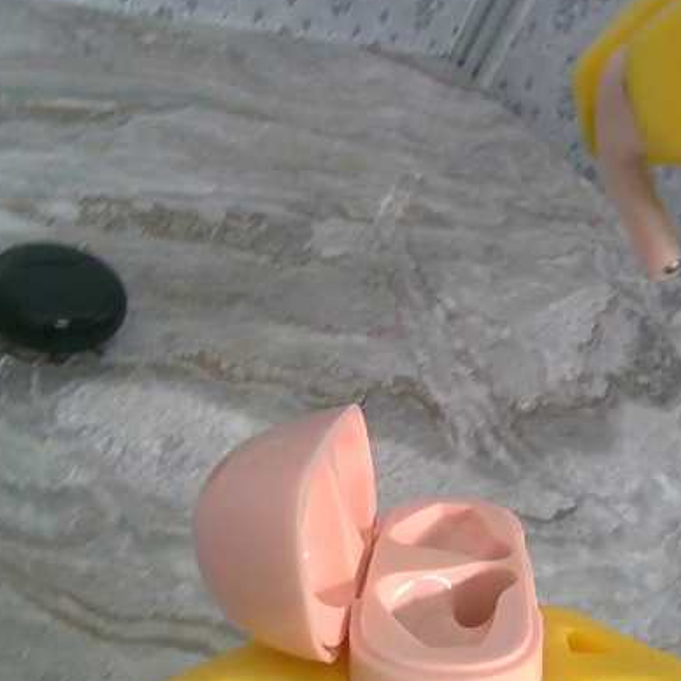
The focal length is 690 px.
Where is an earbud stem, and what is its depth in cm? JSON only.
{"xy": [643, 193], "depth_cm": 9.9}
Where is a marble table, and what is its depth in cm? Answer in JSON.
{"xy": [388, 236], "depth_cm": 42.3}
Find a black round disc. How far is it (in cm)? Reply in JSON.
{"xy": [51, 299], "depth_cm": 24.8}
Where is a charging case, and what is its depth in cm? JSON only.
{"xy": [448, 625], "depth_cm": 7.7}
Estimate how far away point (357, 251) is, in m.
0.394
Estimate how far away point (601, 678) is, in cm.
6.9
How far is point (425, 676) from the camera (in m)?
0.063
